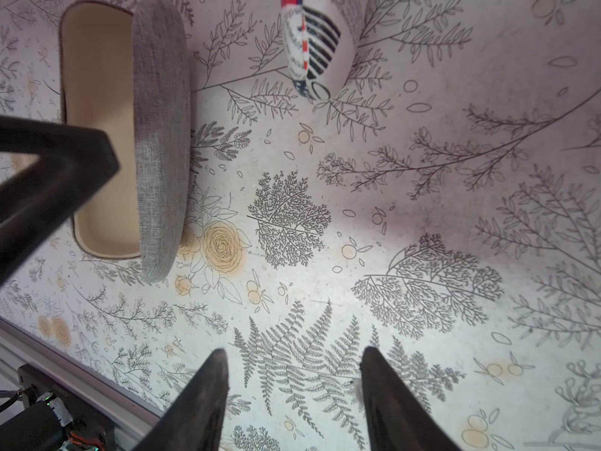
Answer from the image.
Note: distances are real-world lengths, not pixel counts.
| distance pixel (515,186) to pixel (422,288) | 68mm. |
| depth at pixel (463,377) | 153mm. |
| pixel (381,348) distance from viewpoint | 165mm. |
